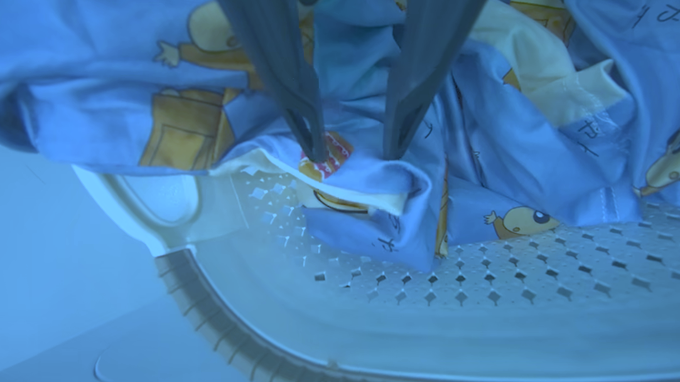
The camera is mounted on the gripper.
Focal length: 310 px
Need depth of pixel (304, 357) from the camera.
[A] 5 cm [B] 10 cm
[B] 10 cm
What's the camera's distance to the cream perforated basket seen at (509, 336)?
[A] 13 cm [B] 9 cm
[B] 9 cm
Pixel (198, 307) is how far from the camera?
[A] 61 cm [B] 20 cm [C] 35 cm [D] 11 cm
[D] 11 cm
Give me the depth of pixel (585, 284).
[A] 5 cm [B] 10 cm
[B] 10 cm
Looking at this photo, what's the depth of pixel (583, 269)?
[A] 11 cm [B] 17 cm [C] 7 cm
[A] 11 cm
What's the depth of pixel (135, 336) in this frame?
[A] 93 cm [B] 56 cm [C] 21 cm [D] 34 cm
[C] 21 cm
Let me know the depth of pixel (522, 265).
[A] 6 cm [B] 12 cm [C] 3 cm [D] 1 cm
[B] 12 cm
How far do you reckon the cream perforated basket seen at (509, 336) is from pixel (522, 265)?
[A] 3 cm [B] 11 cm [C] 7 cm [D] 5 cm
[D] 5 cm
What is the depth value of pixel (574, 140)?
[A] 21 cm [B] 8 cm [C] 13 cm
[C] 13 cm
